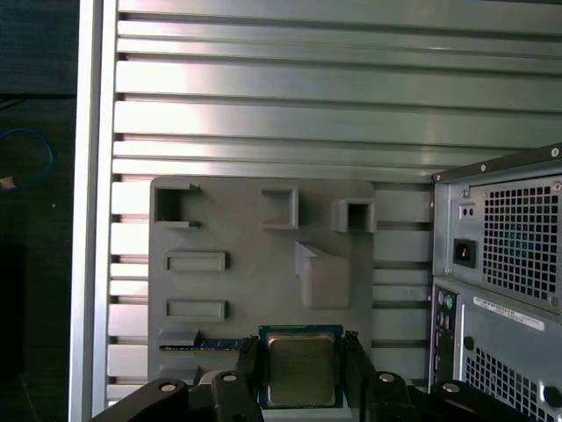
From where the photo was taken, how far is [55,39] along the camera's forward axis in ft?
3.846

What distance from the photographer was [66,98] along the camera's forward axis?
1.170m

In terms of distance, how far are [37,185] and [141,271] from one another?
108.8 centimetres

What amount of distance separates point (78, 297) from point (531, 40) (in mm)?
526

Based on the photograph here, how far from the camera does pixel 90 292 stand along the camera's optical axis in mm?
339

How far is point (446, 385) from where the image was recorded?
110 mm

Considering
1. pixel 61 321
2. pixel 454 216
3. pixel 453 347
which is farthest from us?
pixel 61 321

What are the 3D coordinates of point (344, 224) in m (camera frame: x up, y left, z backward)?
(-0.008, -0.055, -0.302)

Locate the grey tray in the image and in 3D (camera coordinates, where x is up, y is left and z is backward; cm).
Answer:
(238, 291), at (-7.4, 4.1, -33.6)

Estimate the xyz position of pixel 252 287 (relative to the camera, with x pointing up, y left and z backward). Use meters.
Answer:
(-0.069, 0.028, -0.336)

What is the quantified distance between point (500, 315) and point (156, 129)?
33.0 cm

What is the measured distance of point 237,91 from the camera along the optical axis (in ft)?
1.122

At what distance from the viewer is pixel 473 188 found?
0.301 meters

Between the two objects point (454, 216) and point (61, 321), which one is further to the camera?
point (61, 321)

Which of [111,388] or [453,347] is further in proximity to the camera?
[111,388]

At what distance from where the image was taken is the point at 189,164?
1.117ft

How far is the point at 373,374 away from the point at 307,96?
0.943 feet

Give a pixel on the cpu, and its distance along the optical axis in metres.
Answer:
[300, 367], 0.149 metres

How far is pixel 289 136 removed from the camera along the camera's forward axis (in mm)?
344

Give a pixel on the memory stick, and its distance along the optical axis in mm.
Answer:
[206, 344], 322 mm
